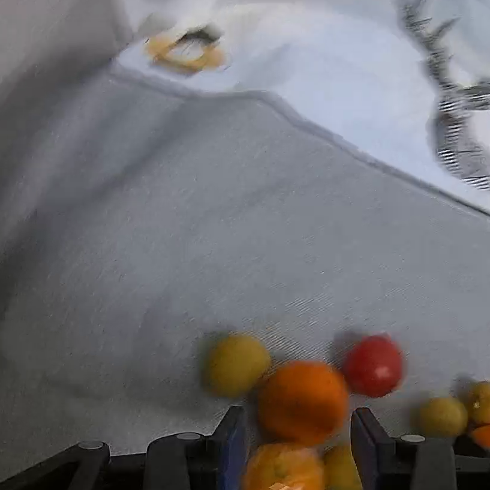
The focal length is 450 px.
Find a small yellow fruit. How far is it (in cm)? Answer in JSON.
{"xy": [239, 359], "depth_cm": 19.0}
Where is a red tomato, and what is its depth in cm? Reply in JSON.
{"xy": [372, 367], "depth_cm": 21.6}
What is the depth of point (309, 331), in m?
0.233
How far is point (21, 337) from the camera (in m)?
0.174
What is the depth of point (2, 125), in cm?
13.6
